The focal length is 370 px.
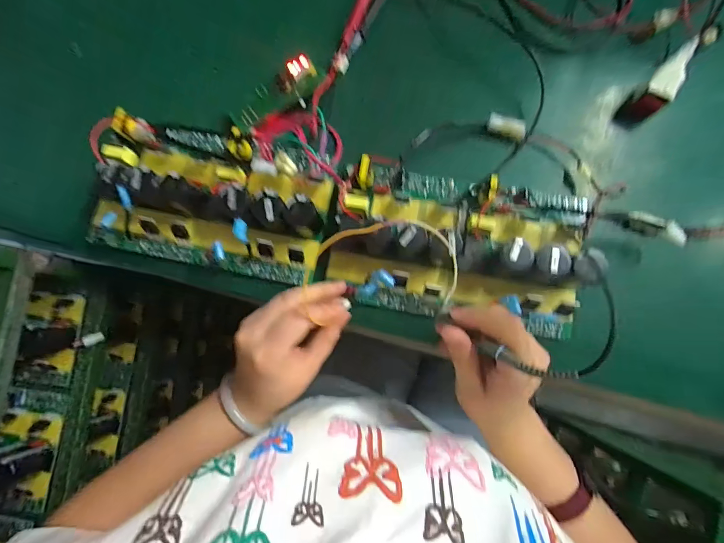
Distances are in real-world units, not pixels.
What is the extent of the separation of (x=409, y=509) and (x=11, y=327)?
1.338 ft

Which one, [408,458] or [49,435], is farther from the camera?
[49,435]

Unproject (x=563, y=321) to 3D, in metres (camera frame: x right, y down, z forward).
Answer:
(0.192, 0.048, 0.349)

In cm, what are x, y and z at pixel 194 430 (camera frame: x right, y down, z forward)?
(-14.8, 14.1, 32.3)

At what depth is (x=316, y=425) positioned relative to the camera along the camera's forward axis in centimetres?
28.3

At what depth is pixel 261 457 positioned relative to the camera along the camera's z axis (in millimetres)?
252

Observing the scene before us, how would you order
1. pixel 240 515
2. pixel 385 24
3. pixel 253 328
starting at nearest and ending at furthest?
pixel 240 515 → pixel 253 328 → pixel 385 24

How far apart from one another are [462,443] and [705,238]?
33.0 cm

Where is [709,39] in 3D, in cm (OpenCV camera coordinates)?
(33.9, -22.6, 35.7)

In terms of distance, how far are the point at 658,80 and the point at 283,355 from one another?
0.419m

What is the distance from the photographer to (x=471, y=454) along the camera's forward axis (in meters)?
0.277

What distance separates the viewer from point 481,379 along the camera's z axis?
28.1 cm

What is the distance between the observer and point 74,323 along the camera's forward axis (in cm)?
48.1

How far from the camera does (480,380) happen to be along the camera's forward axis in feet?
0.918

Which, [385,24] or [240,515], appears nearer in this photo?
[240,515]

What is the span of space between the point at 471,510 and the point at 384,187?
0.933 feet

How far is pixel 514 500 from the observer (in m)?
0.253

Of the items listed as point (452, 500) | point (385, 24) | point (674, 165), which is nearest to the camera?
point (452, 500)

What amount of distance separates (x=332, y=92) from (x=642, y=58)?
1.091 ft

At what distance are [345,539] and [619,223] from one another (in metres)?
0.373

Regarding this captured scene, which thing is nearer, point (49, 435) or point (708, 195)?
point (708, 195)

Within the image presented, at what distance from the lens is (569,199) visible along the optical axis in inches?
14.22

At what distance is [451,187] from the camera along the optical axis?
0.374 meters
